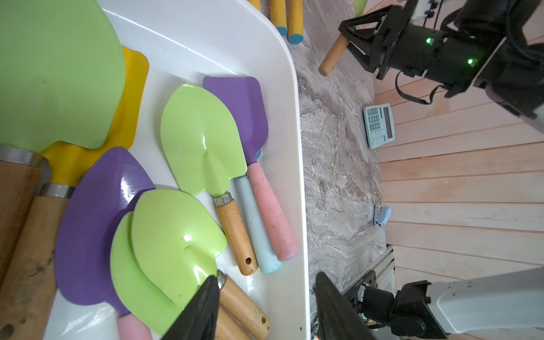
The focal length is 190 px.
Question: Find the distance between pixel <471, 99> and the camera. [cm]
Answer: 53 cm

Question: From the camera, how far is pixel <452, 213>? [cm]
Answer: 56 cm

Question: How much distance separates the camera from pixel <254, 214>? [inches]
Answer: 8 in

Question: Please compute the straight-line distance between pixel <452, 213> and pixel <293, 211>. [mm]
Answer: 635 mm

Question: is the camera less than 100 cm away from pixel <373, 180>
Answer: yes

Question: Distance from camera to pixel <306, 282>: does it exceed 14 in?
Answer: no

